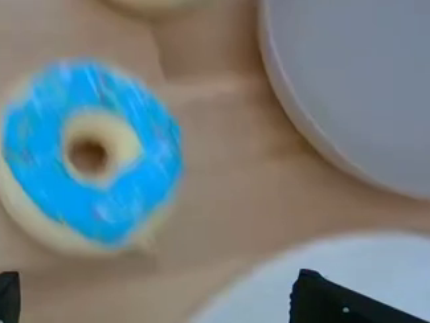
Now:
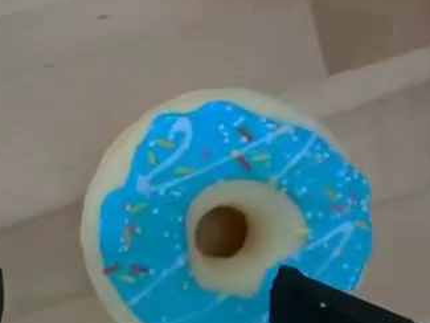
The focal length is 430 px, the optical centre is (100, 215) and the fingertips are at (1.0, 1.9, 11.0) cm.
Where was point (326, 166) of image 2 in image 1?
[152, 112]
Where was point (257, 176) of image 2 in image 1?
[110, 108]
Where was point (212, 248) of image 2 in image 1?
[82, 167]
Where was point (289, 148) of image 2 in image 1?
[131, 97]
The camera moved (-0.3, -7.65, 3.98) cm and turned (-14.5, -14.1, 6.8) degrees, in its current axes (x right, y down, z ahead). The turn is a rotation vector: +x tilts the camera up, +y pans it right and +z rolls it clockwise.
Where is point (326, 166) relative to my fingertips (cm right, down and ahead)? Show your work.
Same point in image 1: (152, 112)
Lens distortion: small
With the camera's turn undone = (152, 112) rotated by (14.5, 14.1, -6.8) degrees = (255, -39)
Shift in y = -39 - 166 = -205 px
Pixels from centre = -39 - 215 = -254 px
Depth = (focal length * move down - pixels from centre * move ahead) / shift = (430 * (-7.65) - (-254) * 3.98) / (-205) = (-3289.5 - (-1010.92)) / (-205) = -2278.58 / (-205) = 11.1 cm
Right of the camera = (x - centre x) * depth / focal length = (326 - 100) * 11.1 / 430 = 5.8 cm
Down from the camera = (y - centre y) * depth / focal length = (166 - 215) * 11.1 / 430 = -1.3 cm
From the fingertips = (right, down, depth) - fingertips = (5.8, -1.3, 11.1) - (1.0, 1.9, 11.0) = (4.8, -3.2, 0.1) cm
Between the fingers? no
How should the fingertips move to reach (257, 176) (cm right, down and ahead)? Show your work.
Same point in image 1: (110, 108)
Lens distortion: small
With the camera's turn undone = (110, 108) rotated by (14.5, 14.1, -6.8) degrees = (204, -32)
Shift in y = -32 - 176 = -208 px
Pixels from centre = -32 - 215 = -247 px
Depth = (focal length * move down - pixels from centre * move ahead) / shift = (430 * (-7.65) - (-247) * 3.98) / (-208) = (-3289.5 - (-983.06)) / (-208) = -2306.44 / (-208) = 11.1 cm
Right of the camera = (x - centre x) * depth / focal length = (257 - 100) * 11.1 / 430 = 4.1 cm
Down from the camera = (y - centre y) * depth / focal length = (176 - 215) * 11.1 / 430 = -1.0 cm
From the fingertips = (right, down, depth) - fingertips = (4.1, -1.0, 11.1) - (1.0, 1.9, 11.0) = (3.1, -2.9, 0.1) cm
Between the fingers? no
